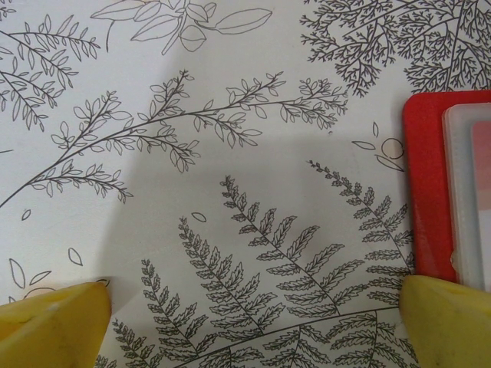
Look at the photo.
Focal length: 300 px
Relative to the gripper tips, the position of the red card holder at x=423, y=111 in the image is higher.
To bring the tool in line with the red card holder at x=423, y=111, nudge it right.
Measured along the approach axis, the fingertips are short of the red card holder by 0.03 m.
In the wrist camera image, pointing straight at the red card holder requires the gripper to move up.
